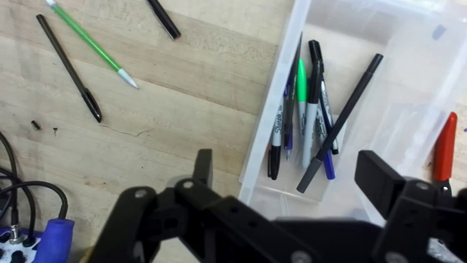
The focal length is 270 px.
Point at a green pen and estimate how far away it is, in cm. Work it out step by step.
Pixel: (302, 85)
Opposite edges: (302, 59), (302, 137)
Size in the image = 137 − 59 = 78 px
Real size ≈ 9.7 cm
Depth = focal length × real size ÷ size in the image = 270 × 9.7 ÷ 78 = 33.6 cm
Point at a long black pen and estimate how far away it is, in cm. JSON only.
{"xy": [86, 95], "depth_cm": 35.7}
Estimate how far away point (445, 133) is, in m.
0.33
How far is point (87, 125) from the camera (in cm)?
37.8
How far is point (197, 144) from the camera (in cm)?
37.3
